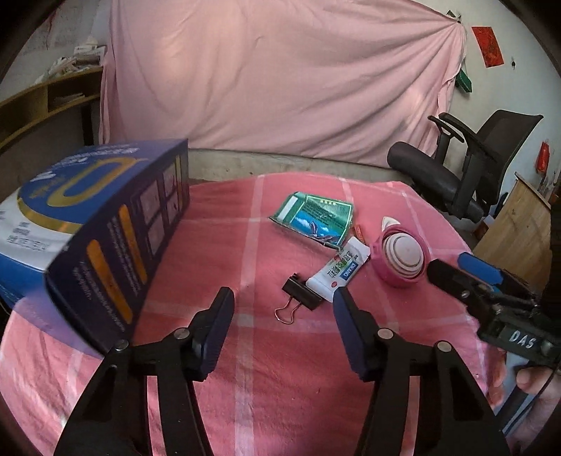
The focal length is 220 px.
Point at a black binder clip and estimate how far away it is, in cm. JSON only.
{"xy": [300, 296], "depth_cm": 13.4}
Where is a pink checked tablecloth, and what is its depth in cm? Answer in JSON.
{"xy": [245, 351], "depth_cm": 10.6}
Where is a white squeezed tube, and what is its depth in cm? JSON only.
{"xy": [342, 268], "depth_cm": 15.5}
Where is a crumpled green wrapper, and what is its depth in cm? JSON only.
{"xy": [316, 219], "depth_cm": 19.7}
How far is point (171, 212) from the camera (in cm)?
16.3
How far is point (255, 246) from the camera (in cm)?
16.5
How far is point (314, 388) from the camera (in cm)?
9.5
